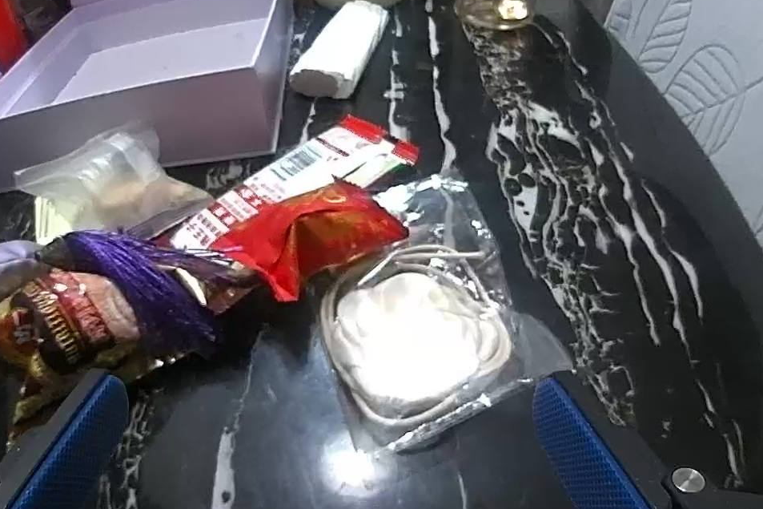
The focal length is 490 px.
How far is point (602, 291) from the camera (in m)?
0.194
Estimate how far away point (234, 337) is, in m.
0.202
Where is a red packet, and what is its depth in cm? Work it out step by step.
Location: (325, 228)
Edge pixels: (287, 198), (326, 268)
Size in the image = √((326 - 287)² + (268 - 198)²) = 80 px
Real size ≈ 3.2 cm
Distance from the camera = focal length × real size / size in the image = 490 × 3.2 / 80 = 19.6 cm
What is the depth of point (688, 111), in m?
0.318
